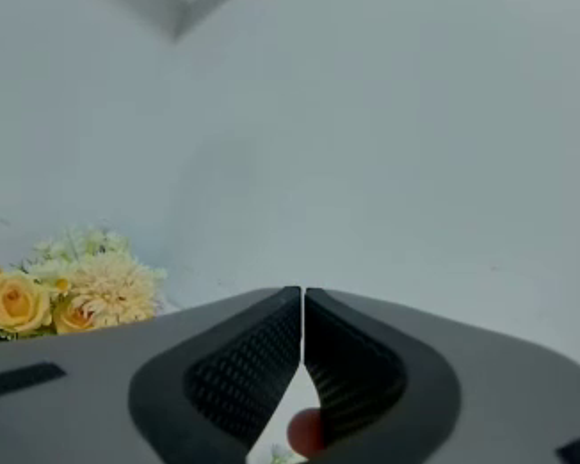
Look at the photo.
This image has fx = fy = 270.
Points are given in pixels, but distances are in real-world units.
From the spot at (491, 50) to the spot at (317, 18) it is 448 mm.
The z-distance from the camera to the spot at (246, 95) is 647 mm.
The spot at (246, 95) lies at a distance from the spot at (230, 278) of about 484 mm.
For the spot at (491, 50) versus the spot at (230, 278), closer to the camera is the spot at (491, 50).
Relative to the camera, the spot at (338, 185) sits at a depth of 582 mm.
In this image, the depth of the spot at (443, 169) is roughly 497 mm.
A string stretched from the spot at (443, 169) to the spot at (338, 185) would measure 229 mm.
